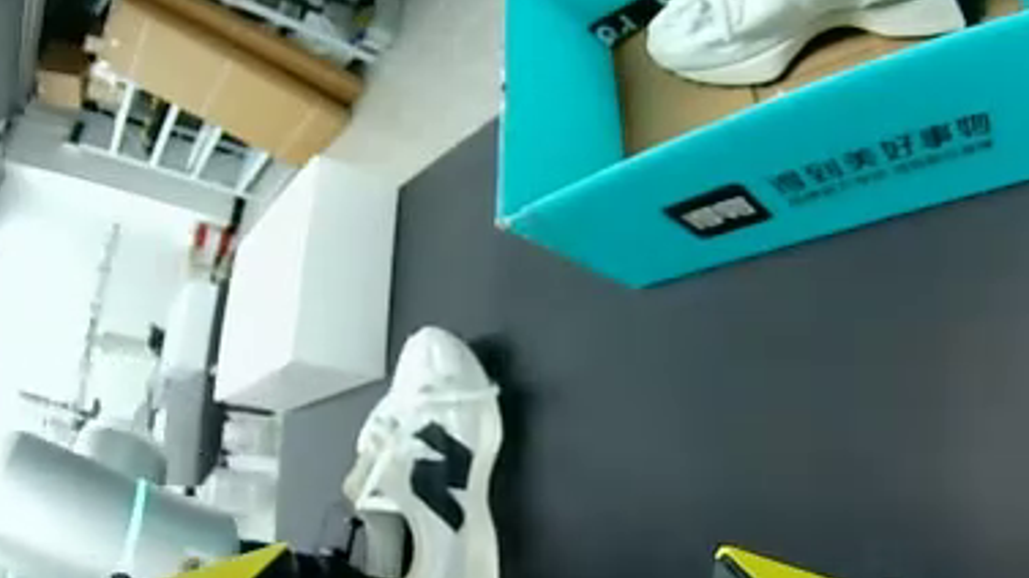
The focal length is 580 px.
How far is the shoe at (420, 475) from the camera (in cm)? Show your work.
True span ≈ 12.9 cm
Edges: (348, 474), (490, 476)
Span in pixels = √((490 − 348)² + (476 − 474)²) = 142 px
Depth = focal length × true span / span in pixels = 580 × 12.9 / 142 = 52.7 cm
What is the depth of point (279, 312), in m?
0.736
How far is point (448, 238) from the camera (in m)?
0.717
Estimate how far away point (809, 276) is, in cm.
36.5
